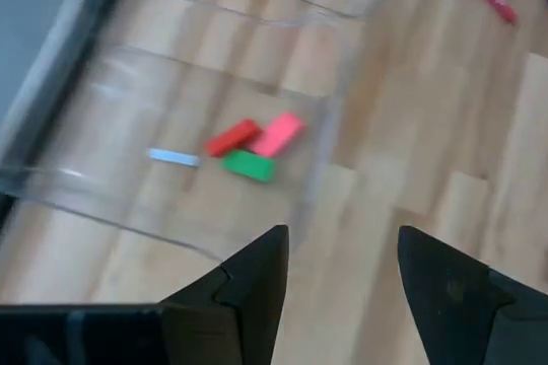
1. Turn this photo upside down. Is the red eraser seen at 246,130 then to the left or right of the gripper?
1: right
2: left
1
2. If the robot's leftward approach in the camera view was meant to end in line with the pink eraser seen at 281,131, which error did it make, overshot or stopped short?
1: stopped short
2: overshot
1
